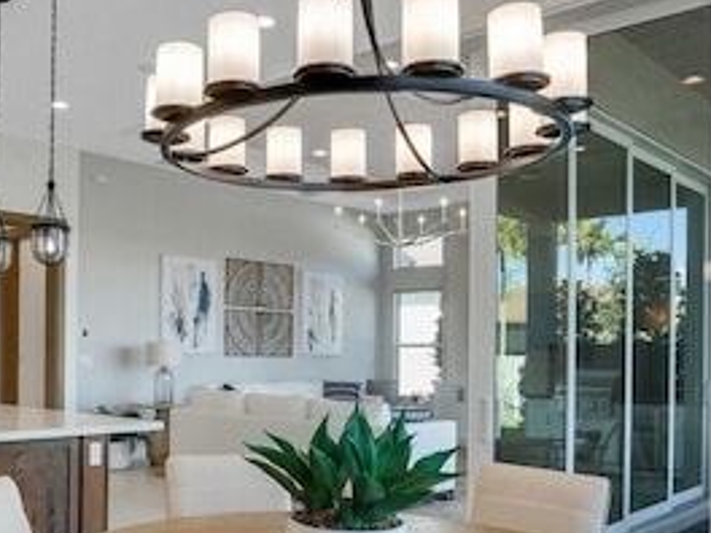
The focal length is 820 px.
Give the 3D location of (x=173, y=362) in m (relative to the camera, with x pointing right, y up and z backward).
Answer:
(-1.91, -1.00, -8.30)

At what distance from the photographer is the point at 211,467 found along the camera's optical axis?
2.58 metres

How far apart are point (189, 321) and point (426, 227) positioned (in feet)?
11.9

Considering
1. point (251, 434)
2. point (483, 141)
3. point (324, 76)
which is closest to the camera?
point (324, 76)

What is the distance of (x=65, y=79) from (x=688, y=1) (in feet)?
13.8

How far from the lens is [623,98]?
390cm

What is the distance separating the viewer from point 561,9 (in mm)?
3709

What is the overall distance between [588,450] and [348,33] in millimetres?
2590

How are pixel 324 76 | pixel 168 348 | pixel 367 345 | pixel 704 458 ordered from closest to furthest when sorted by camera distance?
pixel 324 76 → pixel 704 458 → pixel 168 348 → pixel 367 345

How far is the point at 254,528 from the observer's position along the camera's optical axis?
2112 millimetres

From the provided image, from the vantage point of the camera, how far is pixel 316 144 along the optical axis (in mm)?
7814

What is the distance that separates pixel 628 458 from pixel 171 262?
6073 mm

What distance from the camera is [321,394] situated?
10.3 metres

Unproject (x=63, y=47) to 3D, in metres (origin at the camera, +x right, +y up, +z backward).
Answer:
(-1.95, 1.45, -5.38)

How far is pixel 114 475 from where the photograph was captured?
741 centimetres

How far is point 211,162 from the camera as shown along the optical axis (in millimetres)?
2833

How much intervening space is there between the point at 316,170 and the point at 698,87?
651cm

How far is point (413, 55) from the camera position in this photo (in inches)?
78.0

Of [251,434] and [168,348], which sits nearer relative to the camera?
[251,434]

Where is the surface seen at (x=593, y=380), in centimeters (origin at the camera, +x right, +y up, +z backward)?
(103, -53, -386)

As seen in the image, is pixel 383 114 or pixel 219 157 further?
pixel 383 114

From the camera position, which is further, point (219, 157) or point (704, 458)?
point (704, 458)

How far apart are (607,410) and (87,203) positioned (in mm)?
5928
